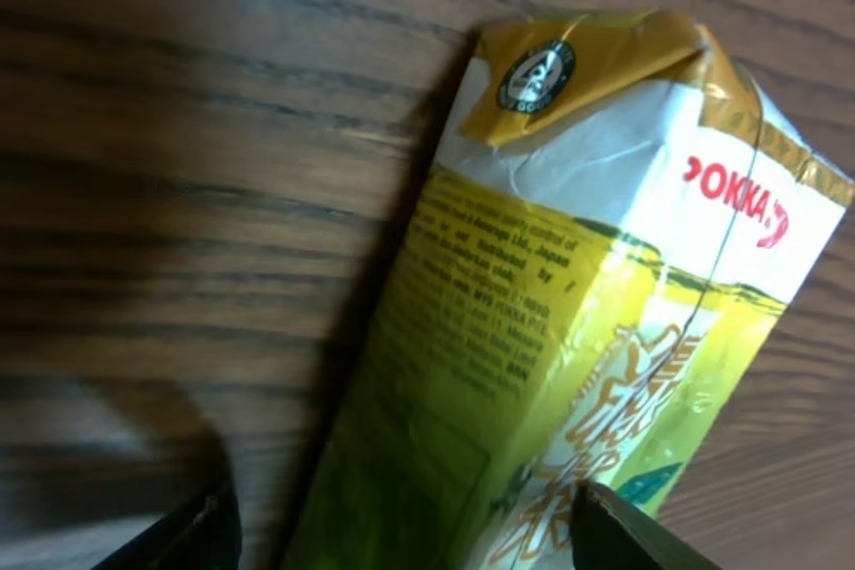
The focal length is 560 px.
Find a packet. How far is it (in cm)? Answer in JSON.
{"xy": [634, 204], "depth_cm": 6.5}
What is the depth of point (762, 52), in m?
0.122
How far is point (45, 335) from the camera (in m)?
0.078
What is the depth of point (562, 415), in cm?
7.4
